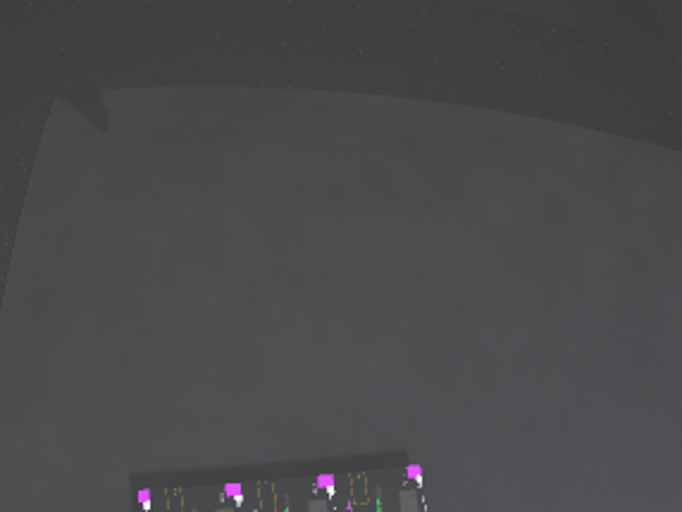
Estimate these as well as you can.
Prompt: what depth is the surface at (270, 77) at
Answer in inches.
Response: 64.9 inches.

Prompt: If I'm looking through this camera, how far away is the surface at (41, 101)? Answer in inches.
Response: 60.1 inches.

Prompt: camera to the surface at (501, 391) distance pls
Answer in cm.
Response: 38.5 centimetres.

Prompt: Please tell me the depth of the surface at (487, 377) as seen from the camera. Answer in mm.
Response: 388 millimetres.

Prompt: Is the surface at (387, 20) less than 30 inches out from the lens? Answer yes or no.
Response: No.

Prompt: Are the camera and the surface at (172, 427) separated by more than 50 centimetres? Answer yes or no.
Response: No.

